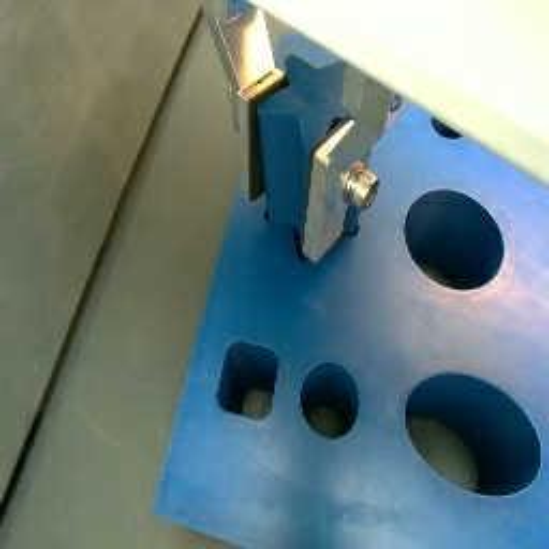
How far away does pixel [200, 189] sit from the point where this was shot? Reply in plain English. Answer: Measured from the camera, pixel [200, 189] is 24.9 cm away.
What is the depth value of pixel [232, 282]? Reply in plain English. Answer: The picture puts pixel [232, 282] at a depth of 15.5 cm.
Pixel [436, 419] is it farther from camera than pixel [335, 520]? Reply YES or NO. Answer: YES
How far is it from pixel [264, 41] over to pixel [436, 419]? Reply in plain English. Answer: A string stretched from pixel [264, 41] to pixel [436, 419] would measure 15.1 cm.
